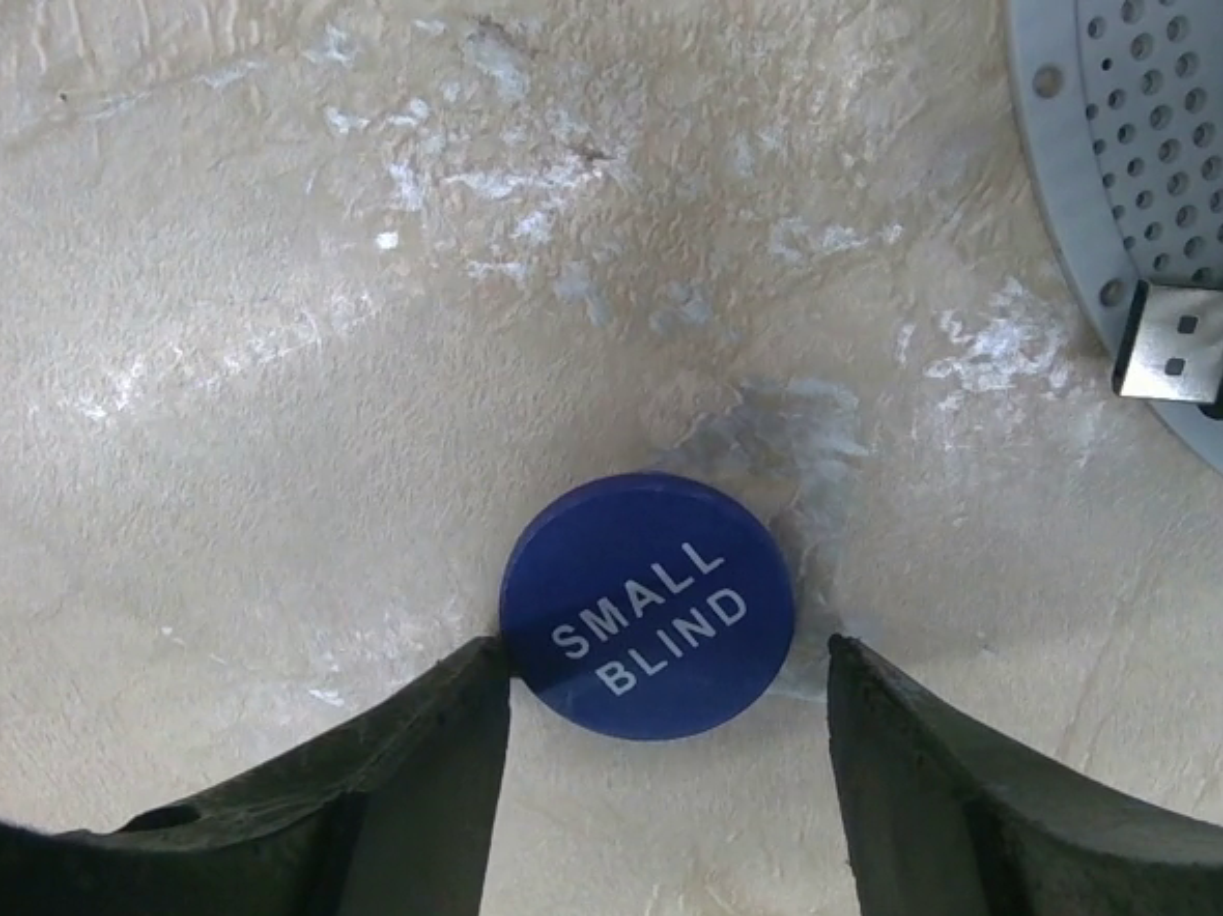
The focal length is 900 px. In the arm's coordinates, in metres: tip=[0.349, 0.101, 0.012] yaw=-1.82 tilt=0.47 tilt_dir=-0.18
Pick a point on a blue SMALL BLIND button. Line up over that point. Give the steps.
Blue SMALL BLIND button: pixel (647, 616)
Where the gripper would land: (668, 669)
Gap right in the image ~ -0.003 m
Gap up in the image ~ 0.013 m
Image right, in the arm's axes = (cos(yaw), sin(yaw)) = (cos(-1.82), sin(-1.82)) = (-0.247, -0.969)
Image up, in the arm's axes = (-sin(yaw), cos(yaw)) = (0.969, -0.247)
Move = gap right * image right + gap up * image up = -0.003 * (-0.247, -0.969) + 0.013 * (0.969, -0.247) = (0.013, 0.000) m
Target = tip + move = (0.349, 0.101) + (0.013, 0.000) = (0.362, 0.101) m
Length of the move = sqrt(0.013**2 + 0.000**2) = 0.013 m
Lined up to begin with (within 0.02 m)? 0.013 < 0.02, so yes
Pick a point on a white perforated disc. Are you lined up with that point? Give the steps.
White perforated disc: pixel (1165, 123)
Where the gripper would land: (668, 669)
Gap right in the image ~ 0.066 m
Gap up in the image ~ 0.083 m
Image right, in the arm's axes = (cos(yaw), sin(yaw)) = (cos(-1.82), sin(-1.82)) = (-0.247, -0.969)
Image up, in the arm's axes = (-sin(yaw), cos(yaw)) = (0.969, -0.247)
Move = gap right * image right + gap up * image up = 0.066 * (-0.247, -0.969) + 0.083 * (0.969, -0.247) = (0.064, -0.084) m
Target = tip + move = (0.349, 0.101) + (0.064, -0.084) = (0.413, 0.017) m
Length of the move = sqrt(0.064**2 + (-0.084)**2) = 0.106 m
Lined up (within 0.02 m)? 0.106 >= 0.02, so no
